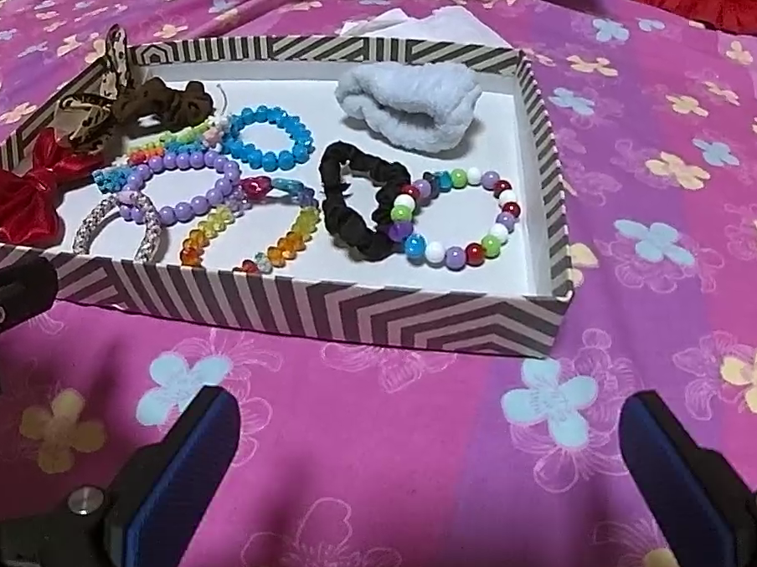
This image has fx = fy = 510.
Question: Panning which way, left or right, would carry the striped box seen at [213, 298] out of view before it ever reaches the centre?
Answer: Right.

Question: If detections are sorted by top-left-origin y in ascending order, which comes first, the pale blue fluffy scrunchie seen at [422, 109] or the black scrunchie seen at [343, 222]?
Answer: The pale blue fluffy scrunchie.

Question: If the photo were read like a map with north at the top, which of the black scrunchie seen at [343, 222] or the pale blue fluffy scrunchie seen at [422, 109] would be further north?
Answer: The pale blue fluffy scrunchie.

